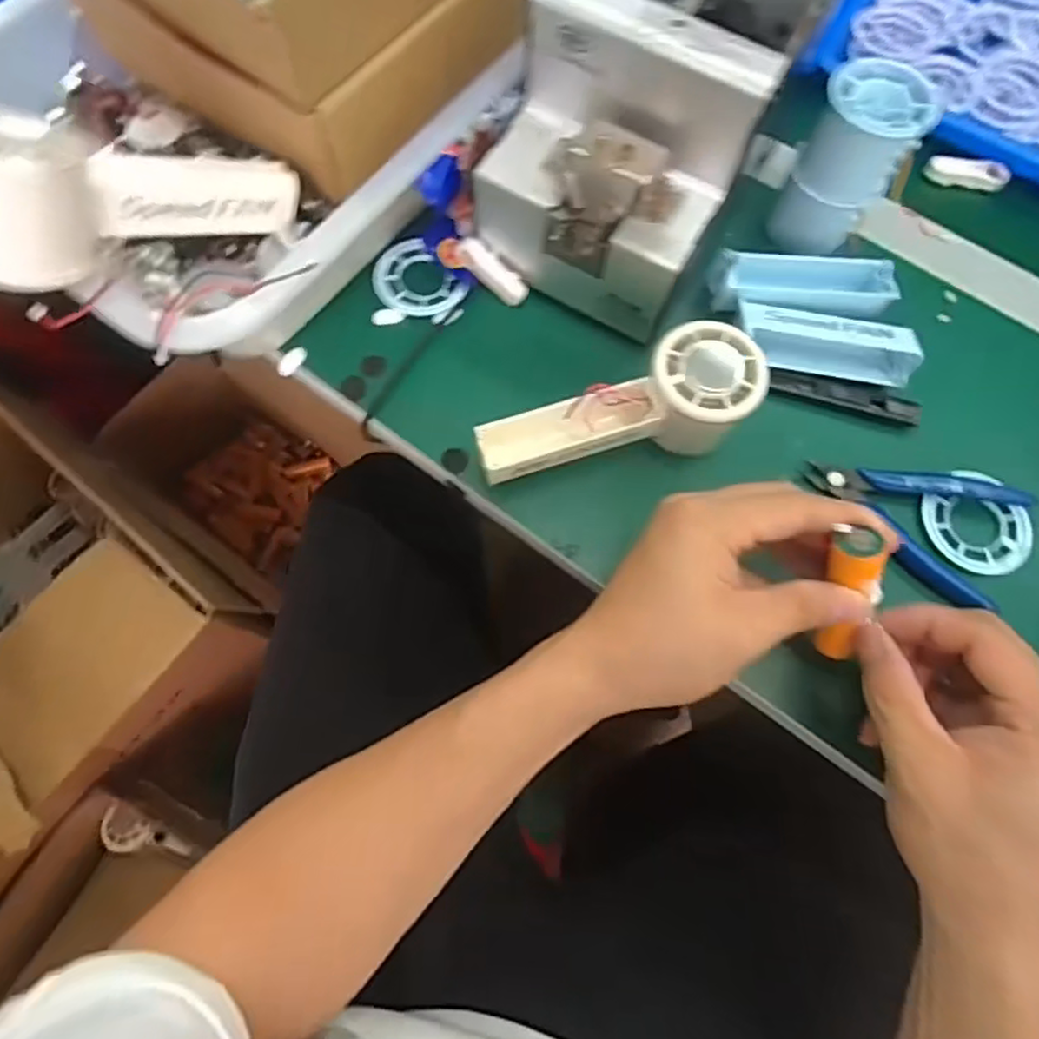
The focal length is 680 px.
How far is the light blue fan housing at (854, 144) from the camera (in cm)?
40.4
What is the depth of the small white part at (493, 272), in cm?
42.1
